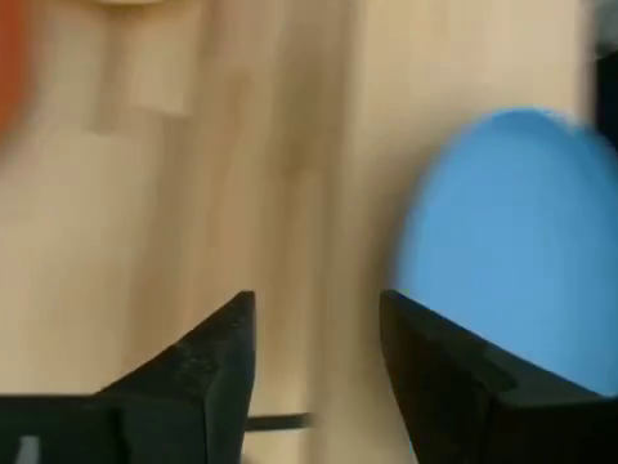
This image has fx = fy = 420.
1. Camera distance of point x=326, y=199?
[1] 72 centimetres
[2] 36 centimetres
2
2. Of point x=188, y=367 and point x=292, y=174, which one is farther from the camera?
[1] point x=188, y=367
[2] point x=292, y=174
2
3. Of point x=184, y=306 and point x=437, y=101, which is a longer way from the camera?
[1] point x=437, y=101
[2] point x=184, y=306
1
